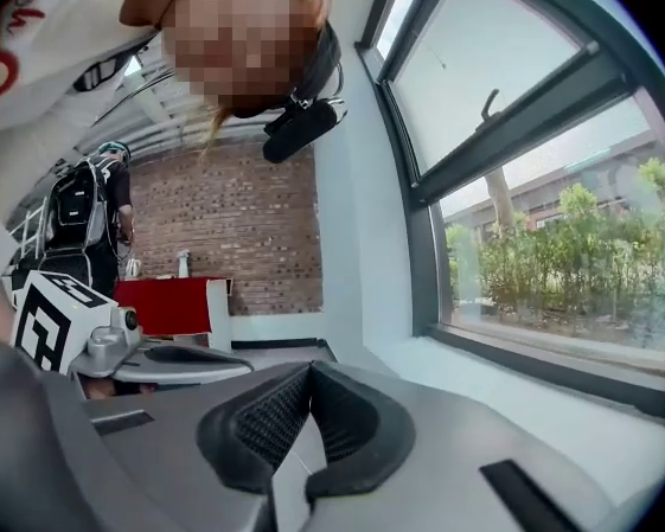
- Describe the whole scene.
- A grey gripper with black ribbed pads fills the bottom of the view, and a second gripper with a black-and-white marker cube is at the left. A person with a blurred face leans in from the top, while someone with a backpack stands near a red-covered surface by a brick wall. On the right, a dark-framed window looks out on green plants.
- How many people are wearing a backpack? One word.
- One
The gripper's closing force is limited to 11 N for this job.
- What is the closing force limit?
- The closing force limit is 11 N.
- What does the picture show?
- A gripper's view of a room with a brick wall and a large window, with one person leaning in close and another standing further back.
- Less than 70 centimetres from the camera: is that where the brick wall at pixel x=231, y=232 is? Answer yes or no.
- No
